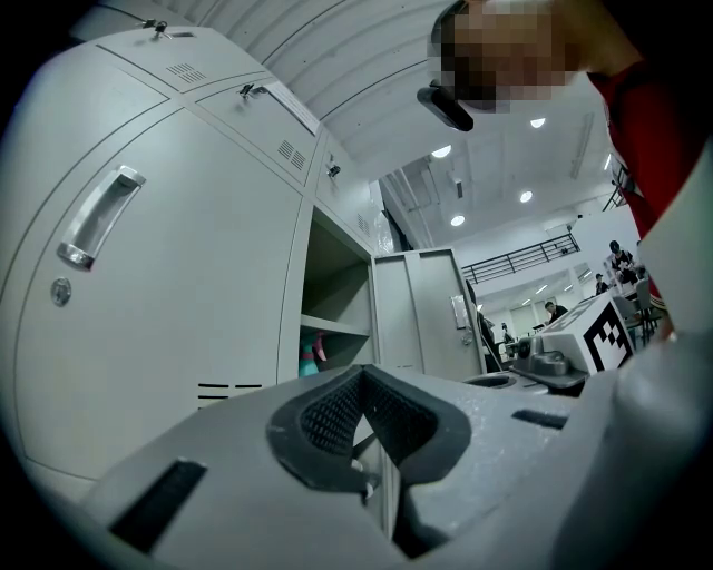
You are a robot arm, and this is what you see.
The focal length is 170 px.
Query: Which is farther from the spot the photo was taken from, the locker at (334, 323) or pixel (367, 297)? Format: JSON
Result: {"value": "pixel (367, 297)"}
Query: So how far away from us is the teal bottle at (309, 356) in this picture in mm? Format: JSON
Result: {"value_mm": 370}
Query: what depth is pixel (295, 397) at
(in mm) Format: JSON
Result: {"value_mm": 68}
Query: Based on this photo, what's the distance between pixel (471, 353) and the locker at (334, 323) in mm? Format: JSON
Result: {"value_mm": 348}
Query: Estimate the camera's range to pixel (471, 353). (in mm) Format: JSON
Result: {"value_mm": 358}
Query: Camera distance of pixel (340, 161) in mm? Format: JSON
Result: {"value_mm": 530}
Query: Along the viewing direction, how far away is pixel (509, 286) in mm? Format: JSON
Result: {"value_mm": 4954}
